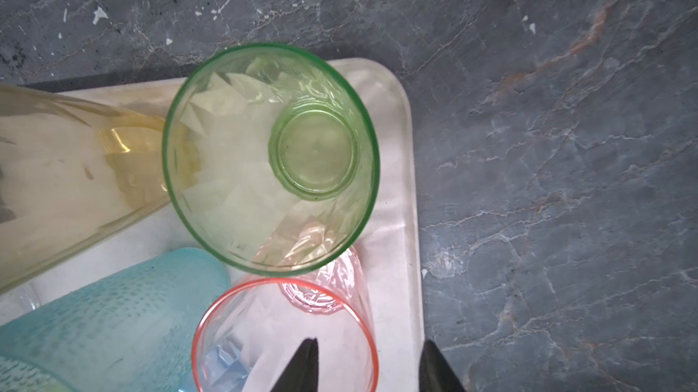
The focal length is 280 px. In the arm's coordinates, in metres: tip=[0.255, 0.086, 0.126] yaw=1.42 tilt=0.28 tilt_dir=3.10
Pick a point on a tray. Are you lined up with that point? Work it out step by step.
Tray: pixel (387, 245)
Spot straight below the gripper: (370, 234)
Error right in the image ≈ 0.013 m
Error up in the image ≈ -0.007 m
Image right, in the arm's axes = (cos(yaw), sin(yaw)) = (cos(1.42), sin(1.42)) = (0.150, 0.989)
Image up, in the arm's axes = (-sin(yaw), cos(yaw)) = (-0.989, 0.150)
Move = error right * image right + error up * image up = 0.013 * (0.150, 0.989) + (-0.007) * (-0.989, 0.150) = (0.009, 0.012) m
Goal = tip + move = (0.255, 0.086) + (0.009, 0.012) = (0.264, 0.098) m
Distance to move = sqrt(0.009^2 + 0.012^2) = 0.015 m
Lined up (within 0.02 m)? 0.015 < 0.02, so yes
